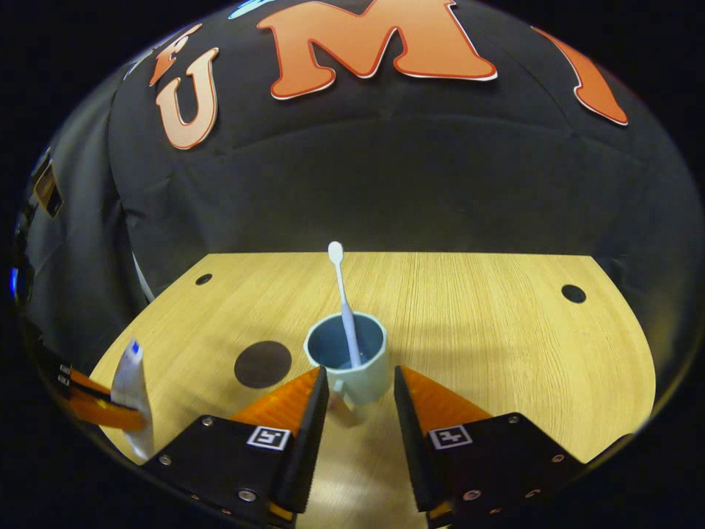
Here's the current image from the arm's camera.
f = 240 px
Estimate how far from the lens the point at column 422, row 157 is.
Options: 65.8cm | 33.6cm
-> 33.6cm
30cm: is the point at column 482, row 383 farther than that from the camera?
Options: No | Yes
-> No
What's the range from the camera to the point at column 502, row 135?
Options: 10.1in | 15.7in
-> 10.1in
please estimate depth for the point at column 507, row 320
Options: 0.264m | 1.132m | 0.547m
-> 0.264m
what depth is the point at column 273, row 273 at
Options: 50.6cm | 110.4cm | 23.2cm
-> 50.6cm
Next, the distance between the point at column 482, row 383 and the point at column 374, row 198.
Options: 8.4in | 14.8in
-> 14.8in
